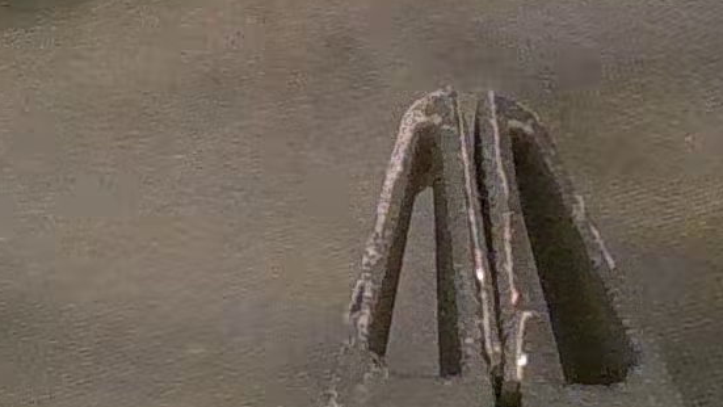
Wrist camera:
[request] Tell me the distance from the viewpoint to the spot near column 75, row 66. Use cm. Return JSON.
[reply] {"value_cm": 14.7}
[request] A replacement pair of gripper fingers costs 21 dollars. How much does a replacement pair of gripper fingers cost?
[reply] 21 dollars
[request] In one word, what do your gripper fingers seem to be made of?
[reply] Plastic
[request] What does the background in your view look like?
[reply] It is a plain, blurry brownish-grey surface.
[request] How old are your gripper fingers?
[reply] I can't tell their age from a photo.
[request] Judge whether the spot at column 235, row 226 lies more than 40 centimetres away from the camera. Return JSON.
[reply] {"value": false}
